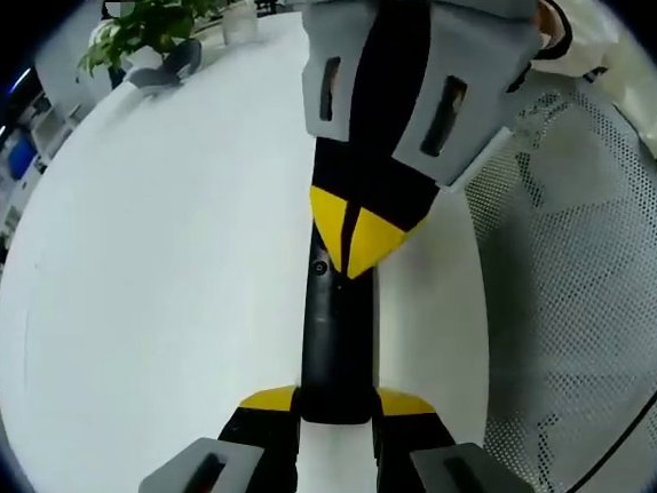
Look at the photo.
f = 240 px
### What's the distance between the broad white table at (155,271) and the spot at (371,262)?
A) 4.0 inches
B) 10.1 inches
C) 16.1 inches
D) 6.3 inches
D

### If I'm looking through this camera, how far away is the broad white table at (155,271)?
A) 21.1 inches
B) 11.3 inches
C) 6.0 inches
C

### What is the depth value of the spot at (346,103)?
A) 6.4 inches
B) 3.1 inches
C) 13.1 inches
B

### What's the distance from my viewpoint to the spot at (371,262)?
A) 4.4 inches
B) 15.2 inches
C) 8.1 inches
A

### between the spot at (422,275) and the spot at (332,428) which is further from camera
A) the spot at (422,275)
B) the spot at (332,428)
A

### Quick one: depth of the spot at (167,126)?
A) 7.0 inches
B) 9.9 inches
B

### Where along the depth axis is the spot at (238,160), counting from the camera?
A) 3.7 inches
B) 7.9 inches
B

